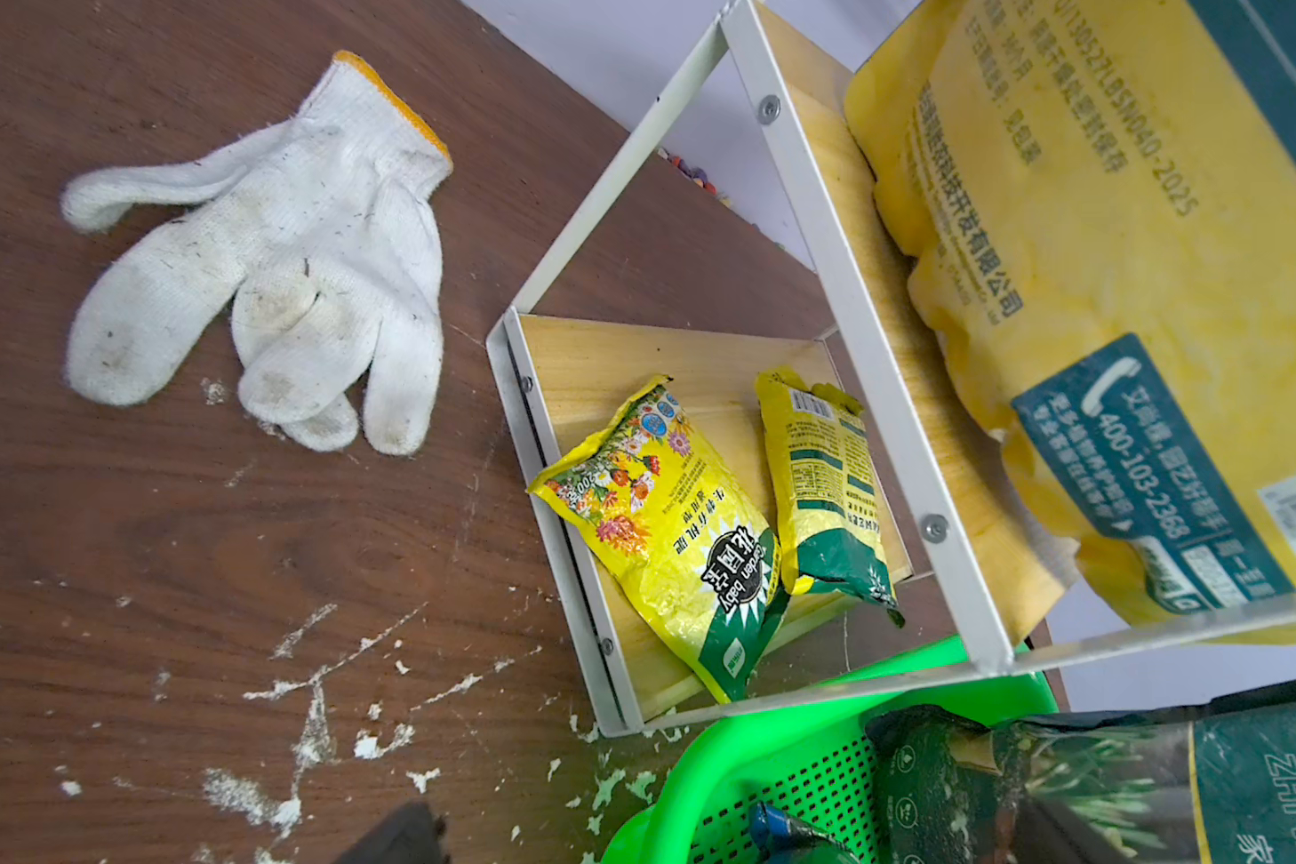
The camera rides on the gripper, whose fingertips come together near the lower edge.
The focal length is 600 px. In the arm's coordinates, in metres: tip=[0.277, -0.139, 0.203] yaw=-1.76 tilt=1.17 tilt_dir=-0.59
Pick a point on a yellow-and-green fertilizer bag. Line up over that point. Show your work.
Yellow-and-green fertilizer bag: pixel (643, 488)
Going straight down, the gripper lands at: (357, 861)
Error right in the image ≈ 0.065 m
Error up in the image ≈ 0.143 m
Image right, in the arm's axes = (cos(yaw), sin(yaw)) = (cos(-1.76), sin(-1.76)) = (-0.188, -0.982)
Image up, in the arm's axes = (-sin(yaw), cos(yaw)) = (0.982, -0.188)
Move = error right · image right + error up · image up = 0.065 · (-0.188, -0.982) + 0.143 · (0.982, -0.188) = (0.128, -0.091) m
New position = tip + move = (0.277, -0.139) + (0.128, -0.091) = (0.405, -0.230) m
Distance to move = √(0.128² + (-0.091)²) = 0.157 m
Lined up already (within 0.02 m)? 0.157 ≥ 0.02, so no
